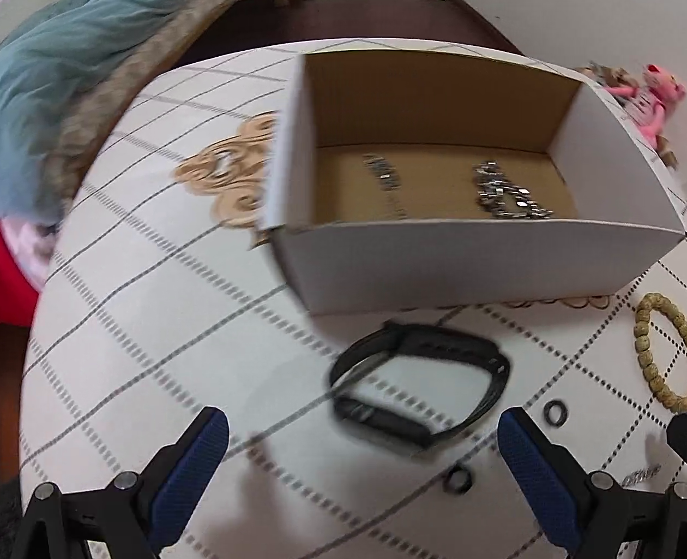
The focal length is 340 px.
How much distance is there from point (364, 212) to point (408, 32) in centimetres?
159.7

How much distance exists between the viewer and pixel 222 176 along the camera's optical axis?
20.2cm

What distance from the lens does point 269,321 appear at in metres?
0.155

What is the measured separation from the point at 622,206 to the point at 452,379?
0.136m

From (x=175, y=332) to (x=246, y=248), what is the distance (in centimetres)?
5.8

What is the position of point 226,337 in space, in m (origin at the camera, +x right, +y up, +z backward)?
(-0.057, -0.027, -0.152)

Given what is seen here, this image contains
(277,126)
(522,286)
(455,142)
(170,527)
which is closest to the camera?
(170,527)

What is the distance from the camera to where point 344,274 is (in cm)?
12.1

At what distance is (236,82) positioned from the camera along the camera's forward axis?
0.864 feet

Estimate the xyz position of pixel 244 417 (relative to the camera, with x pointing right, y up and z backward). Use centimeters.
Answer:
(-4.5, -6.0, -13.4)

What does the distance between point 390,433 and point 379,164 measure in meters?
0.153

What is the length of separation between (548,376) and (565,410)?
19 mm

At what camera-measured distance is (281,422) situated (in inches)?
5.24

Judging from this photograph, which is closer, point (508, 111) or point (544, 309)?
point (544, 309)

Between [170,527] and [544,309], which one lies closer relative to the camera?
[170,527]

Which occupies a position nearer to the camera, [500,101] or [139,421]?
[139,421]

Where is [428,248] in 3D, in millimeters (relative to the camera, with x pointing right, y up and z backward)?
(27, 10, -106)

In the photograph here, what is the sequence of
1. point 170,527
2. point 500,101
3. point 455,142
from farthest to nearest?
point 455,142
point 500,101
point 170,527

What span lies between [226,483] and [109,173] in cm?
25.2

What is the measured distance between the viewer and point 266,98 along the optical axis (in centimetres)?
24.4

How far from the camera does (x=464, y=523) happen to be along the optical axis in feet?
0.352

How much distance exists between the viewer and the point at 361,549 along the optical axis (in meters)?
0.105

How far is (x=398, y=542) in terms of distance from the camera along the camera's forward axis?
0.348 feet
